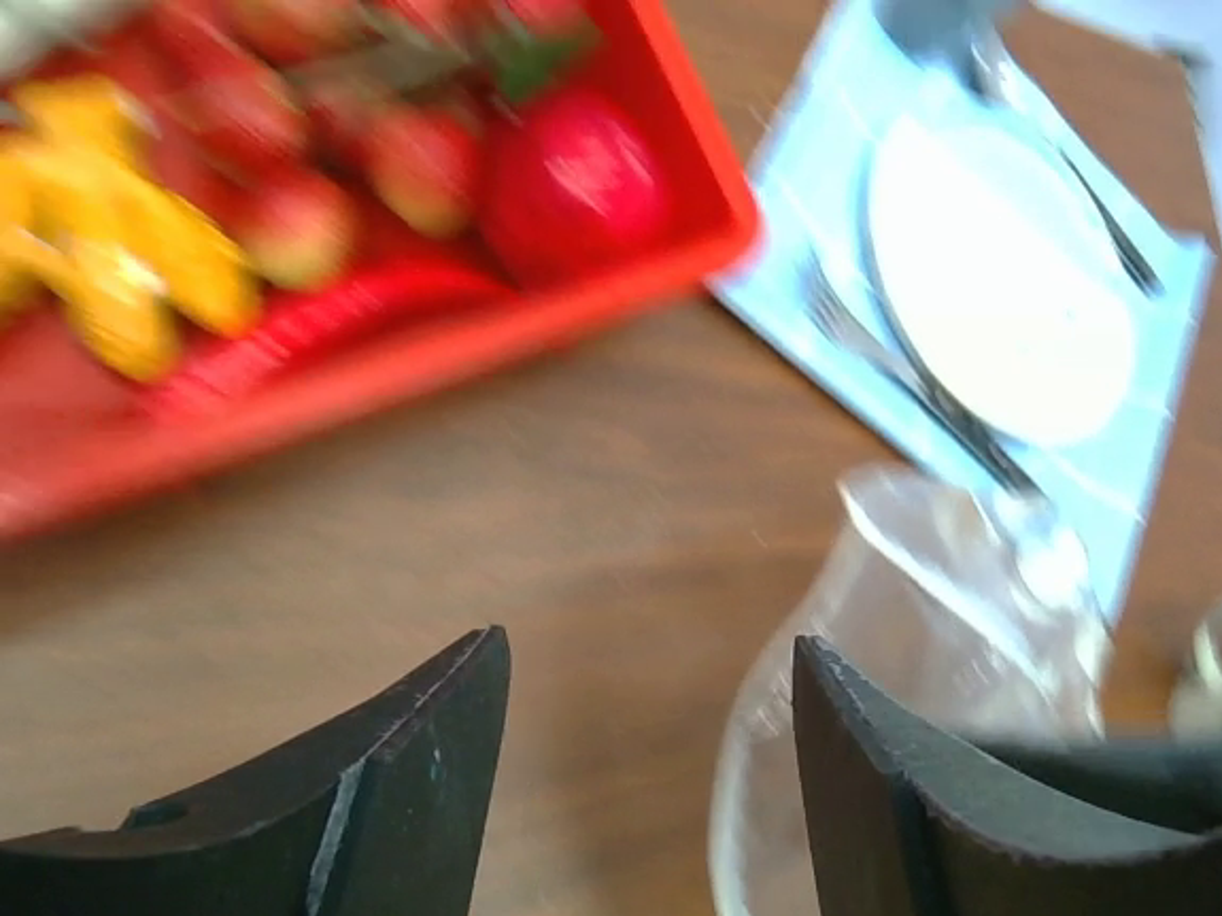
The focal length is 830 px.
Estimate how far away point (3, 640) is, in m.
0.251
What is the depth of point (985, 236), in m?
0.486
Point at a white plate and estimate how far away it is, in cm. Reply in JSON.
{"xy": [993, 260], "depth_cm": 48.6}
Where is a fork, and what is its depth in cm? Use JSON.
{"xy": [838, 324], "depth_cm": 42.4}
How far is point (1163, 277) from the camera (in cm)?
57.4
